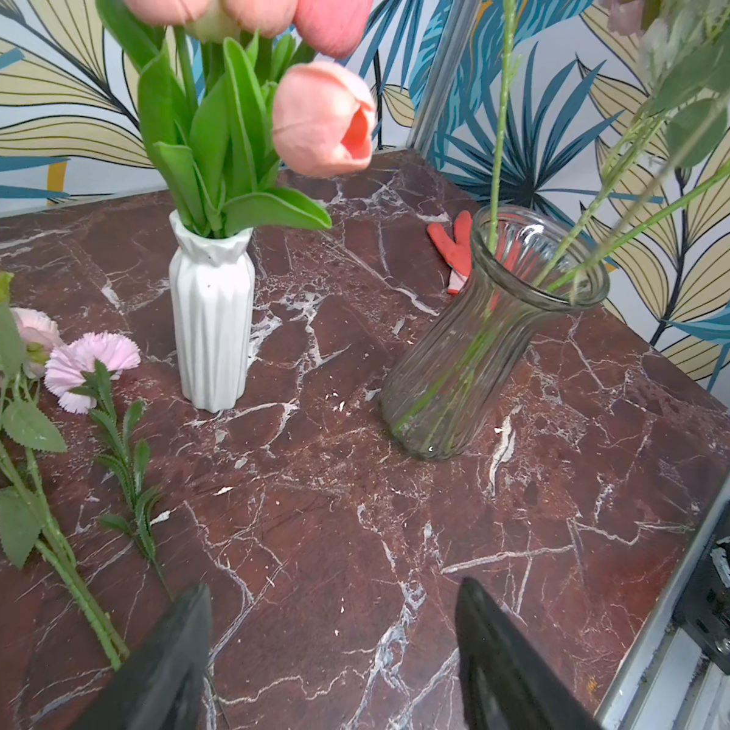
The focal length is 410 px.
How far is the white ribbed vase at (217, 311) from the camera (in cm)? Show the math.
Physical size ≈ 5.8 cm
Edges: (173, 311), (252, 311)
Apparent size = 252 - 173 = 79 px
Depth = focal length * physical size / apparent size = 410 * 5.8 / 79 = 30.1 cm
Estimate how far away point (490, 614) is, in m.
0.079
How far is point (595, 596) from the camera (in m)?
0.373
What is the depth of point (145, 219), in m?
0.535
